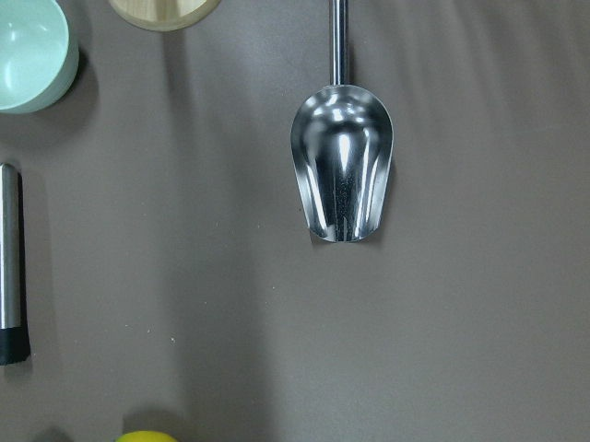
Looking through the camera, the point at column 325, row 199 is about 16.1 inches away.
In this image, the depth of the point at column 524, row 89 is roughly 16.9 inches.
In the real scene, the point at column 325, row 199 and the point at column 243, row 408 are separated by 8.6 inches, point to point.
